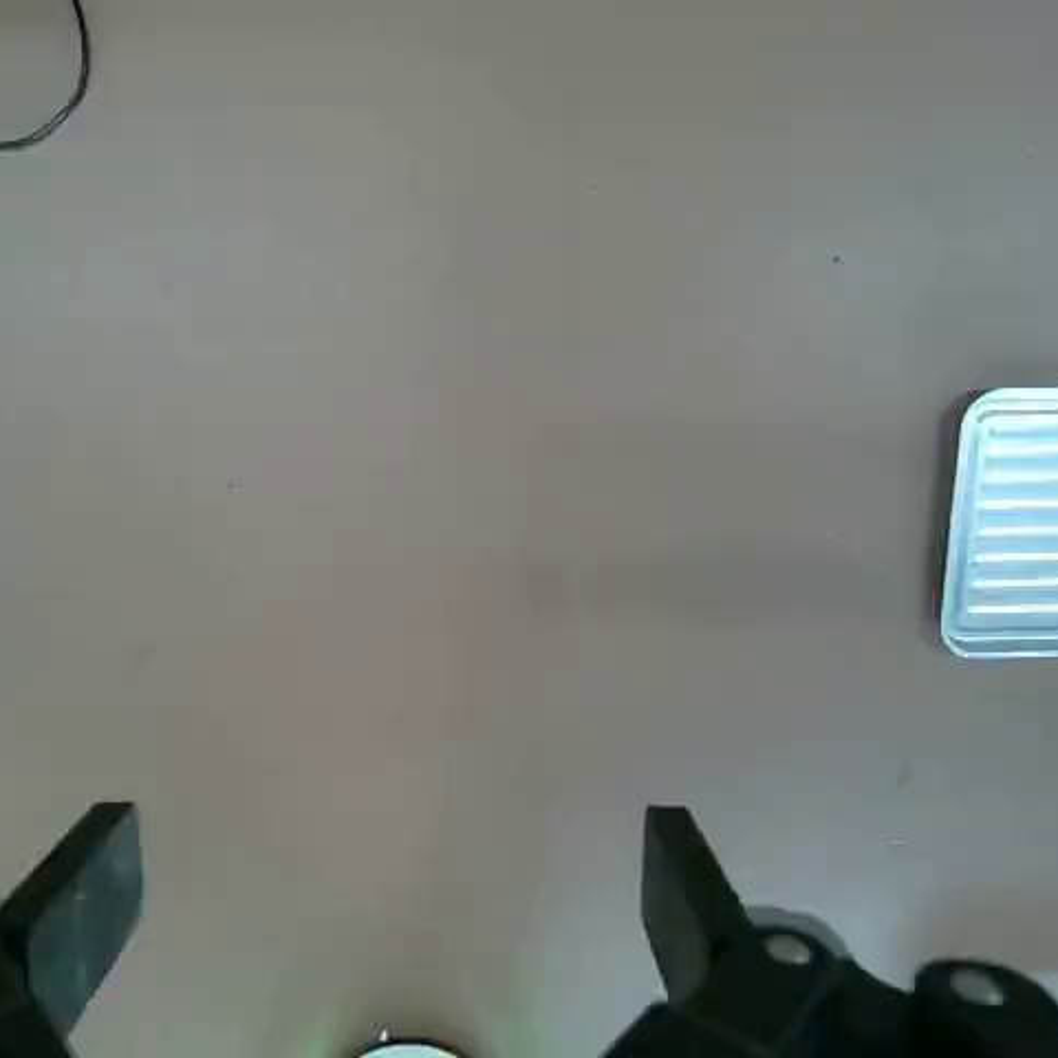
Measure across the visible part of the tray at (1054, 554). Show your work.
Actual span: about 20.0 cm
Edges: (1040, 389), (1040, 657)
Span in the image = 657 - 389 = 268 px
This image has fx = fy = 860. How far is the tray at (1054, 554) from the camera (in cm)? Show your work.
Distance from the camera = focal length * actual span / span in the image = 860 * 20.0 / 268 = 64.2 cm
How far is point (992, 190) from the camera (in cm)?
57.6
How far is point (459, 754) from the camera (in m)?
0.668
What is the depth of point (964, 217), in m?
0.579
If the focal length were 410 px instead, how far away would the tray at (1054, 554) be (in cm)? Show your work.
Distance from the camera = focal length * actual span / span in the image = 410 * 20.0 / 268 = 30.6 cm
